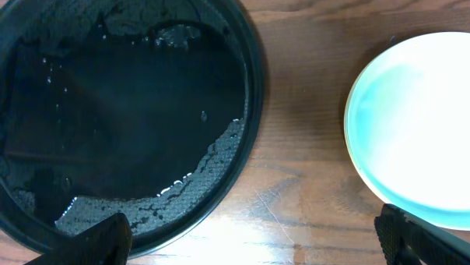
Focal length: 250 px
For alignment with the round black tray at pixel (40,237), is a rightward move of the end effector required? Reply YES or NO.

NO

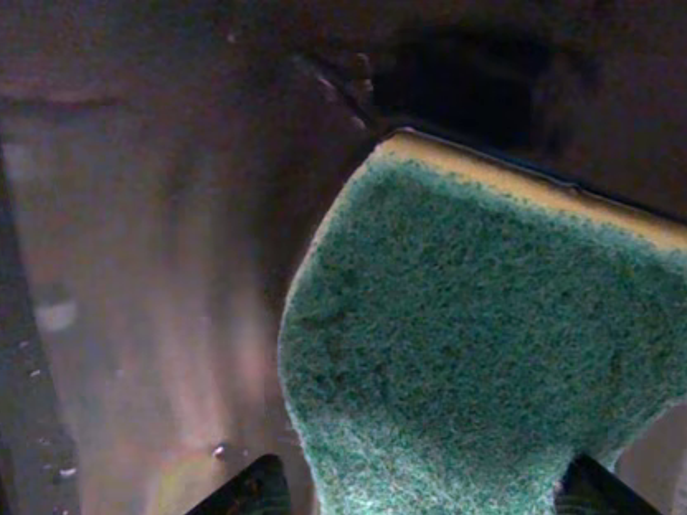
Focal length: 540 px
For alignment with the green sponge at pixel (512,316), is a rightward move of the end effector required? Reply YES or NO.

YES

